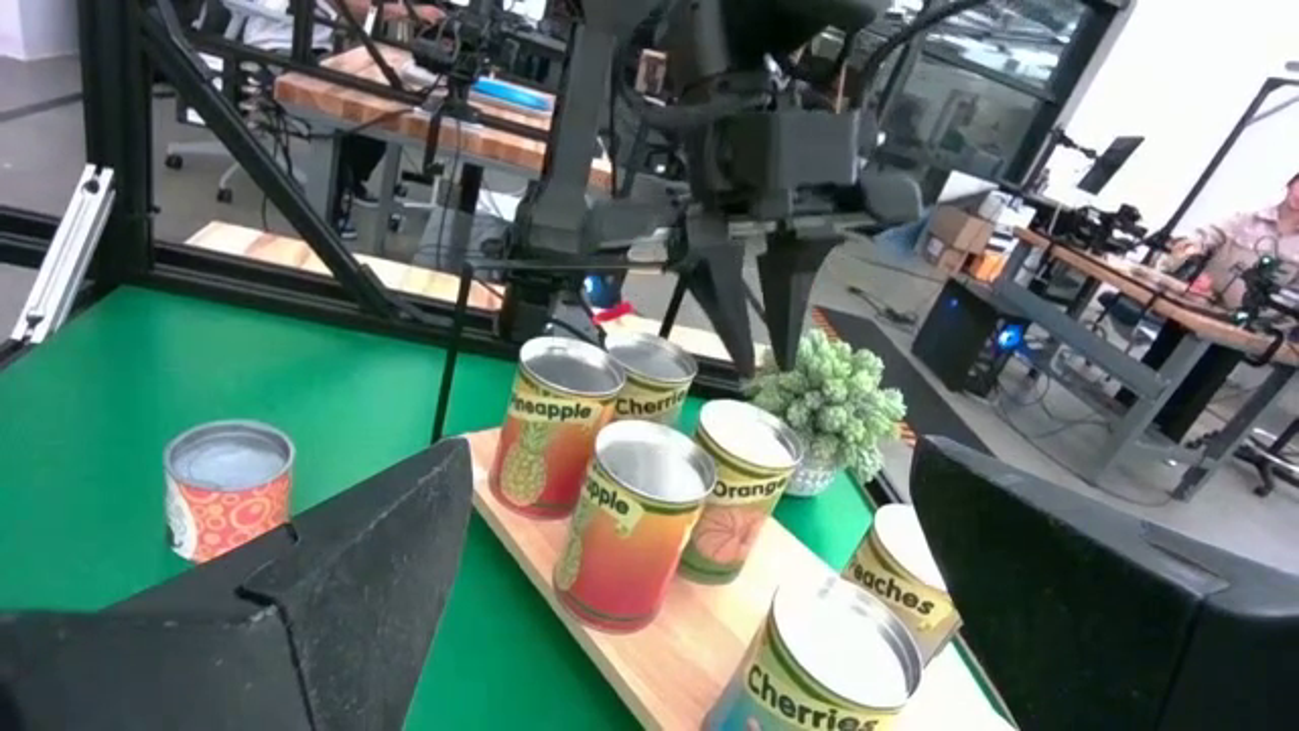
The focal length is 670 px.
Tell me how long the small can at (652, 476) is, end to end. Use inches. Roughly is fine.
5 in, roughly.
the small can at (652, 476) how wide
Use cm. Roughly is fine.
I'd estimate 6 cm.
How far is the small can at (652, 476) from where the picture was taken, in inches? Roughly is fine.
It's about 13 in away.
